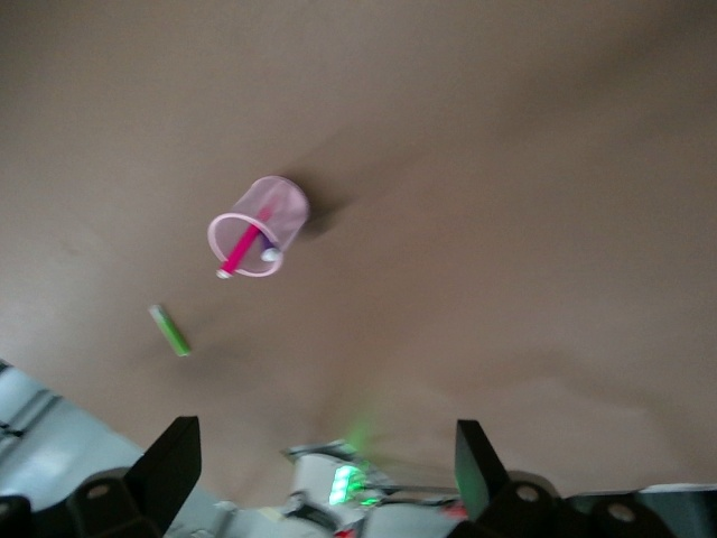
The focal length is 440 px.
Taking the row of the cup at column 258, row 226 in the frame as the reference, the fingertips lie below it.
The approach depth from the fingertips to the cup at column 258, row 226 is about 0.34 m.
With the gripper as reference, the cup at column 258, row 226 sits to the left.
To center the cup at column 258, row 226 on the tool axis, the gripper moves 0.10 m to the left and 0.07 m up.
